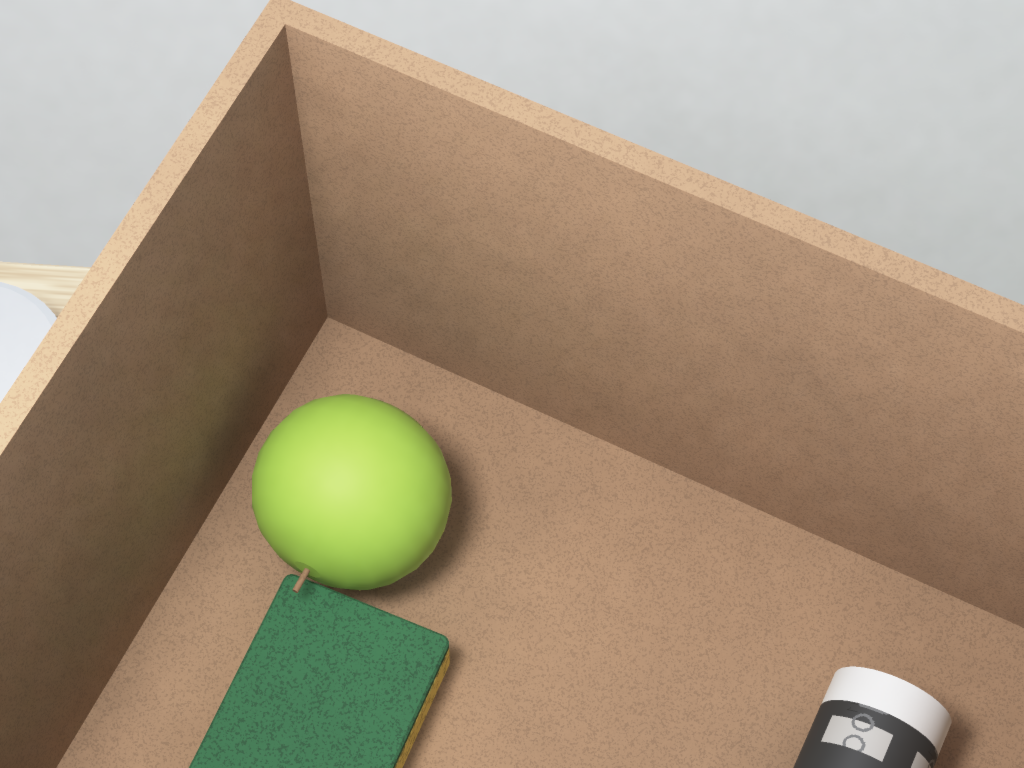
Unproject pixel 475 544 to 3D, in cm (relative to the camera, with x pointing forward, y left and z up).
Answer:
(86.2, 1.5, -6.7)

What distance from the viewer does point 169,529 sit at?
826 millimetres

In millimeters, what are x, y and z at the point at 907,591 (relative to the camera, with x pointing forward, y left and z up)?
(855, -165, -87)

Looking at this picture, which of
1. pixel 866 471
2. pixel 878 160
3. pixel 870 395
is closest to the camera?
pixel 870 395

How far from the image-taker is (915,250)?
1506 millimetres

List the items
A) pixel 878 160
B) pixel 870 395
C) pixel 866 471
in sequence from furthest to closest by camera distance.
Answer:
1. pixel 878 160
2. pixel 866 471
3. pixel 870 395

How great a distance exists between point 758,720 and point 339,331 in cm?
24.9

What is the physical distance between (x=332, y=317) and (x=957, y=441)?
295mm

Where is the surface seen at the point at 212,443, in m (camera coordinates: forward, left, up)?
(0.832, 0.121, -0.024)

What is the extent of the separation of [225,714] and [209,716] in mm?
29

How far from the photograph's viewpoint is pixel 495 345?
0.854 m

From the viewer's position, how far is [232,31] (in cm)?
131.5

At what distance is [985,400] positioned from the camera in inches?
27.97

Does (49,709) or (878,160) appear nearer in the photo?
(49,709)

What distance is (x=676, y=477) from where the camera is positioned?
877mm

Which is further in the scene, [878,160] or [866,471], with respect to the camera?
[878,160]

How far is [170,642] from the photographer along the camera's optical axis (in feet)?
2.761

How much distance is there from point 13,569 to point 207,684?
6.38 inches

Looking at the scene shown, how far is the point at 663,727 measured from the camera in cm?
82.8

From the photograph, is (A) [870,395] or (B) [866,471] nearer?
(A) [870,395]

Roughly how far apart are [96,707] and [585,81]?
0.644 m

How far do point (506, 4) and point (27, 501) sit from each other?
673mm

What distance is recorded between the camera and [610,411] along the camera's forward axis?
0.857m
